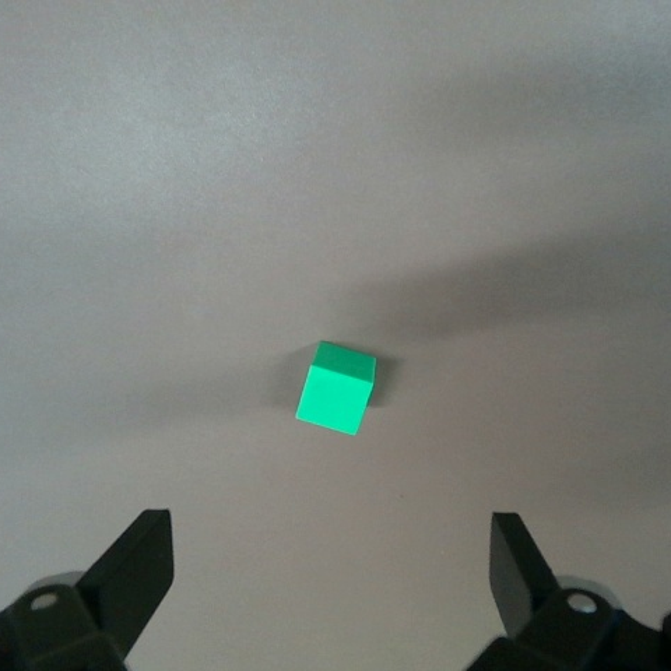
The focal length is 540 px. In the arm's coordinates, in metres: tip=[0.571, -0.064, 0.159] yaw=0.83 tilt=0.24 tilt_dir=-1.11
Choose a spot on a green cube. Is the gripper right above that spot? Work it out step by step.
Green cube: pixel (338, 385)
Going straight down, the gripper lands at: (367, 388)
Gap right in the picture ≈ -0.015 m
Gap up in the picture ≈ 0.001 m
Picture right, in the arm's axes = (cos(yaw), sin(yaw)) = (cos(0.83), sin(0.83)) = (0.675, 0.738)
Picture up, in the arm's axes = (-sin(yaw), cos(yaw)) = (-0.738, 0.675)
Move = gap right × picture right + gap up × picture up = -0.015 × (0.675, 0.738) + 0.001 × (-0.738, 0.675) = (-0.011, -0.010) m
Goal = tip + move = (0.571, -0.064) + (-0.011, -0.010) = (0.560, -0.074) m
Distance to move = √((-0.011)² + (-0.010)²) = 0.015 m
Lined up (within 0.02 m)? 0.015 < 0.02, so yes
